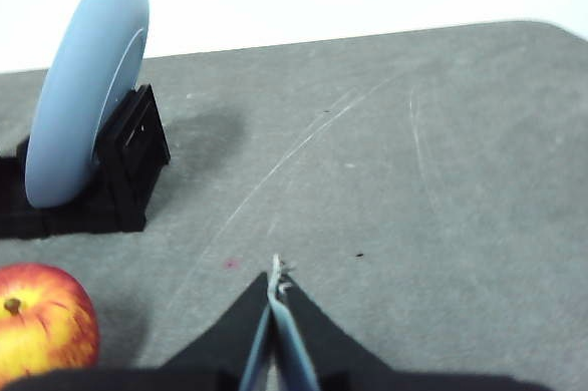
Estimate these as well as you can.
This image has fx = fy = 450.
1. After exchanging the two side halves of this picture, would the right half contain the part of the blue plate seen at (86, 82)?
Yes.
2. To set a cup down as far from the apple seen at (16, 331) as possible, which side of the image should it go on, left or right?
Right.
